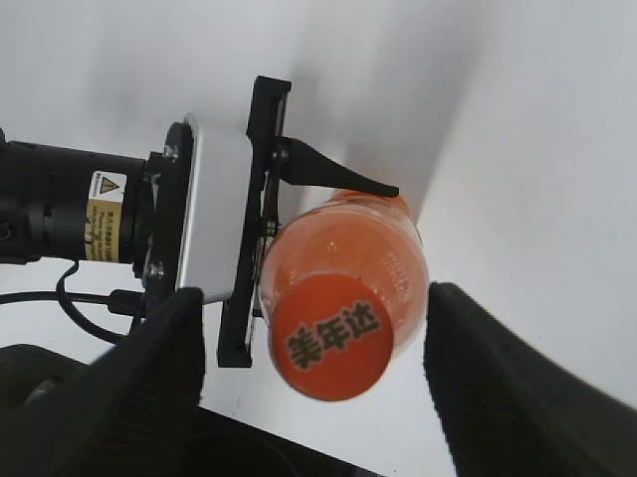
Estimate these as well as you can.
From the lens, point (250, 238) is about 25 cm away.
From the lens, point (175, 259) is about 18 cm away.
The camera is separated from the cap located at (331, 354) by 11 cm.
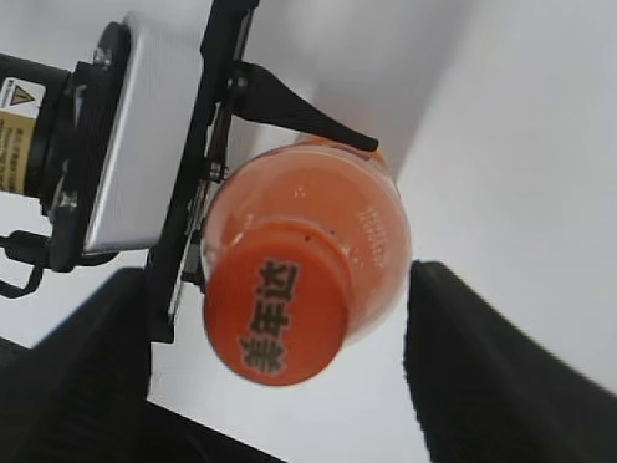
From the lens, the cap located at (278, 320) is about 12 cm away.
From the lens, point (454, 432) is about 10 cm away.
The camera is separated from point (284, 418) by 39 cm.
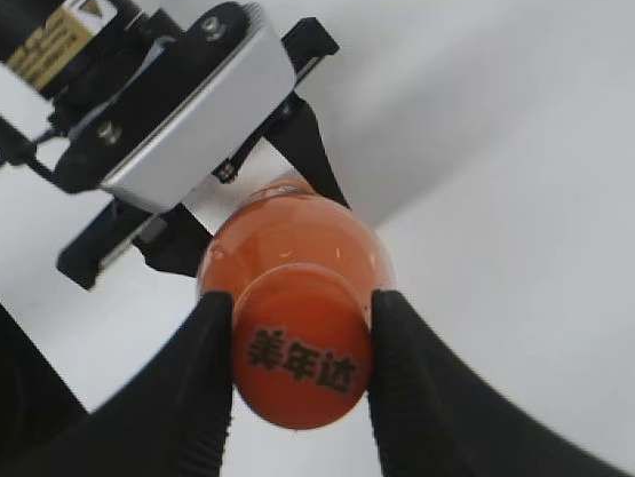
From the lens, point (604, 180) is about 35 cm away.
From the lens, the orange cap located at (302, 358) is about 11 cm away.
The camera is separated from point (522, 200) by 35 cm.
